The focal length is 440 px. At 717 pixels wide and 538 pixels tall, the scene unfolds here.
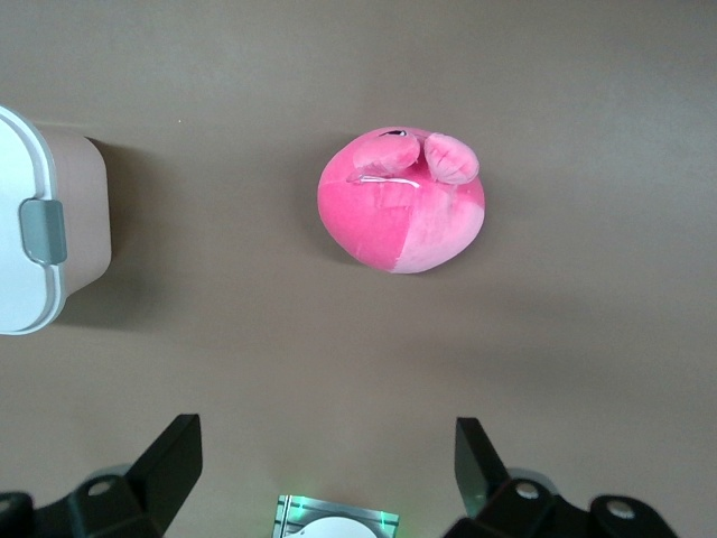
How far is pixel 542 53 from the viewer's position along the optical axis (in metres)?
0.508

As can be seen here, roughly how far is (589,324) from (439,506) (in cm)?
36.5

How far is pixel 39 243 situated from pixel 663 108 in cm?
71.4

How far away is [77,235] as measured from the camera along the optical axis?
486 millimetres

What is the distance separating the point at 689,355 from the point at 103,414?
0.863 metres

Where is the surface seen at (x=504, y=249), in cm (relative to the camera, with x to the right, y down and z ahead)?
(18.9, -2.8, 57.1)

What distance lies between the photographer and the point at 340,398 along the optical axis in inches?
25.10

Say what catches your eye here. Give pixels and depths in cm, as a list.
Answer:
- box (50, 220): 43.2 cm
- toy (403, 201): 43.5 cm

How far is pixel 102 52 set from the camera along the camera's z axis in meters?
0.524

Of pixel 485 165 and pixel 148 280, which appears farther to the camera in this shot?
pixel 148 280

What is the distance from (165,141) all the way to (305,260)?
233 millimetres

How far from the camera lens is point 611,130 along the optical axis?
1.731ft

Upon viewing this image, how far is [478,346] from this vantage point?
0.608 m

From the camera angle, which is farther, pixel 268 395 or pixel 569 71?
pixel 268 395

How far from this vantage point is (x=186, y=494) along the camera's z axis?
0.452 feet

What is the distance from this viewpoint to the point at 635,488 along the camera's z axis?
0.660 m

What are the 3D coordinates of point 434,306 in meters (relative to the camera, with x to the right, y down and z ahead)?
(0.100, 0.049, 0.595)

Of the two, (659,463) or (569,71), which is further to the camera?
(659,463)
